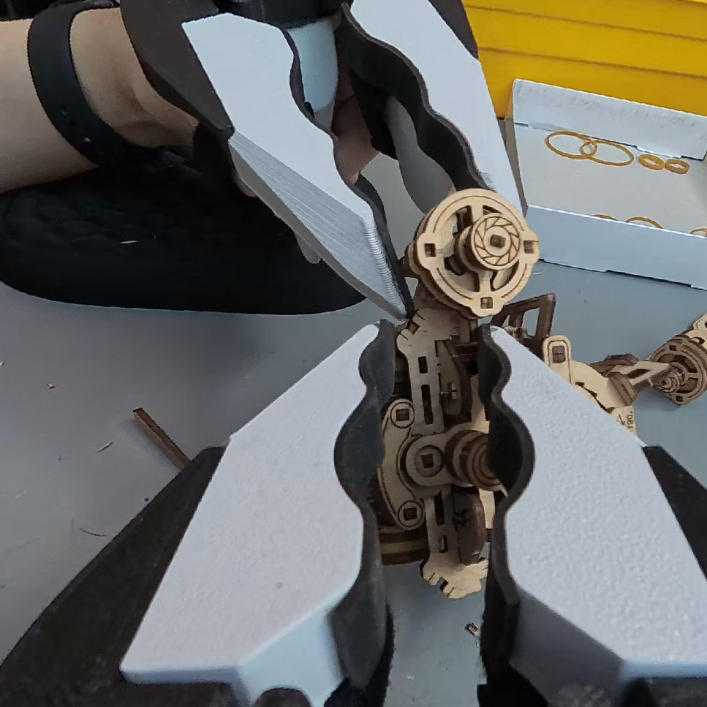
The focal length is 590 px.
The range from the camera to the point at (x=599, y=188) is 40 cm.
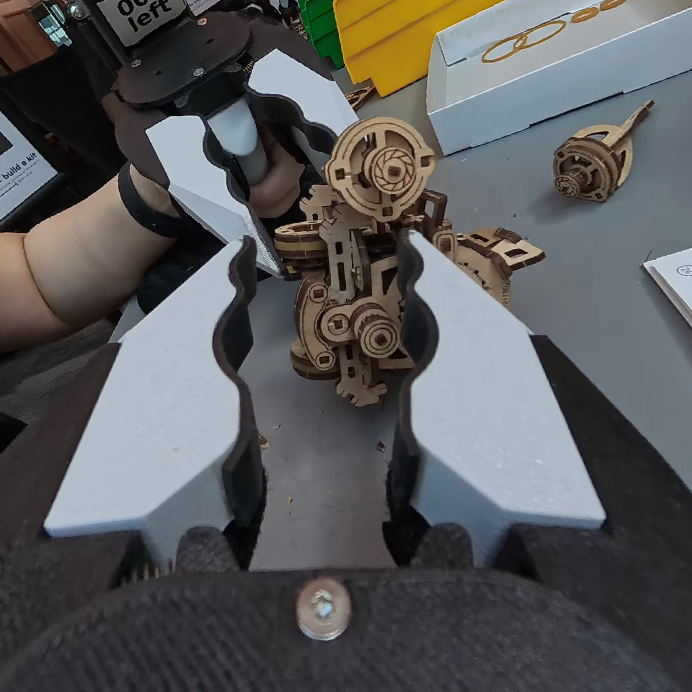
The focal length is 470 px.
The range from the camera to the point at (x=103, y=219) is 35 cm.
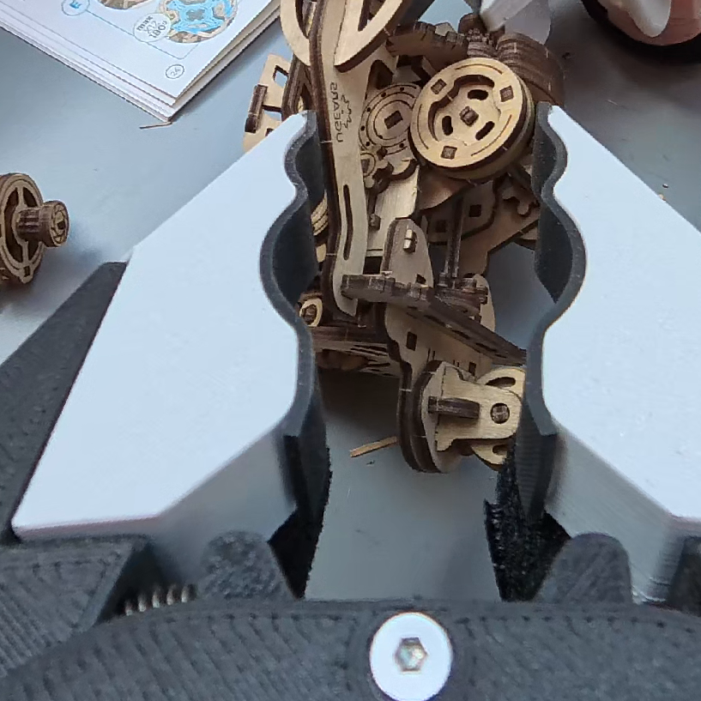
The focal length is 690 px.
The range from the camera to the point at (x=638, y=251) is 9 cm.
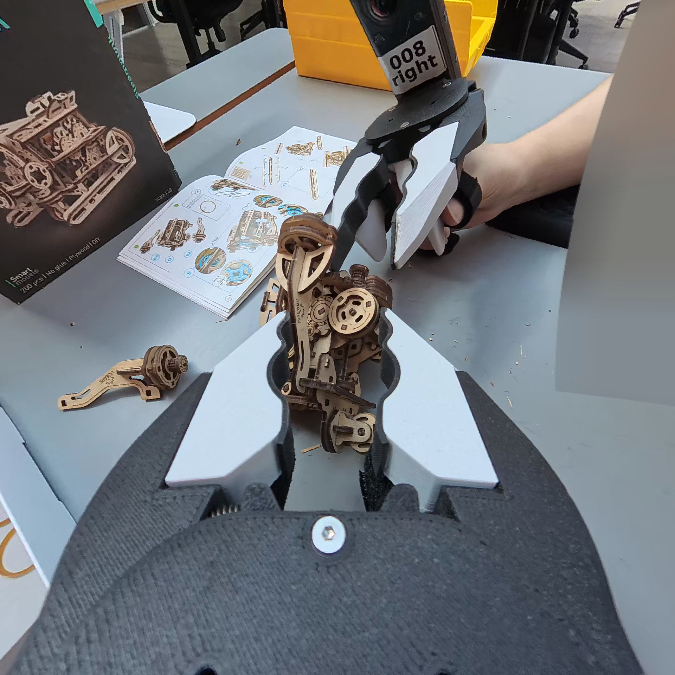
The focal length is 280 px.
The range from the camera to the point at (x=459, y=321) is 23 cm.
